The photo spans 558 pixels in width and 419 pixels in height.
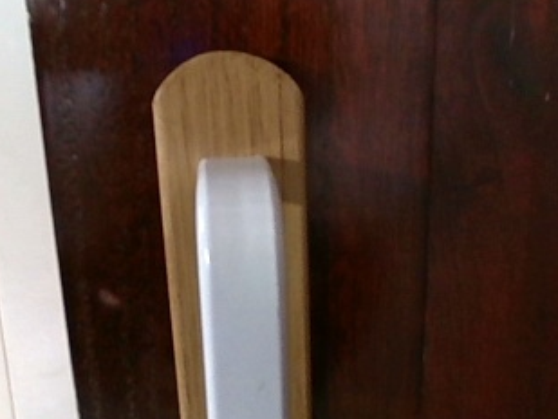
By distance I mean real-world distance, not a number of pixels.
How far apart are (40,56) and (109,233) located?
38mm

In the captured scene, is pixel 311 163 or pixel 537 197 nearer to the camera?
pixel 311 163

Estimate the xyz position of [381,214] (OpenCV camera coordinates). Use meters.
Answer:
(0.022, 0.001, 0.148)

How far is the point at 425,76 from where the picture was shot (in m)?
0.144

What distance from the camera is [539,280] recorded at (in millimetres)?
246

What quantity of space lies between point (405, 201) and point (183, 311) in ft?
0.170

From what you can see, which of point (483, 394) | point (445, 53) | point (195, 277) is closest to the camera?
point (195, 277)

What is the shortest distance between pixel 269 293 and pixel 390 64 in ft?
0.181

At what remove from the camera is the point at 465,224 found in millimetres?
240

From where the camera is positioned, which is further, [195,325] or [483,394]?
[483,394]

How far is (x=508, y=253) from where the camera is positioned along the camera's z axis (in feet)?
0.798

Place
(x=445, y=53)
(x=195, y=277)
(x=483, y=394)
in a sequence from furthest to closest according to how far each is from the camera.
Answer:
(x=483, y=394) > (x=445, y=53) > (x=195, y=277)

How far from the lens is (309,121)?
0.144 meters

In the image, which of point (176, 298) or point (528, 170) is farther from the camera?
point (528, 170)

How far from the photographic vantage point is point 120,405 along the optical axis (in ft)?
0.507

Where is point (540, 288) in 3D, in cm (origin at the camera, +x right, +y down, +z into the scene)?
(9.4, 2.8, 24.7)

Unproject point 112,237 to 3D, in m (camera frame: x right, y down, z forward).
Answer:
(-0.035, 0.006, 0.148)

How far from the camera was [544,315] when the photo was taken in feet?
0.818

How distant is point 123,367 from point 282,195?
0.053 metres

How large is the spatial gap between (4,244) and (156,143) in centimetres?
11.6

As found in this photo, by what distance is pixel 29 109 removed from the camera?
22.6 centimetres

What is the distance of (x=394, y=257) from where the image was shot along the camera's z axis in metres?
0.150
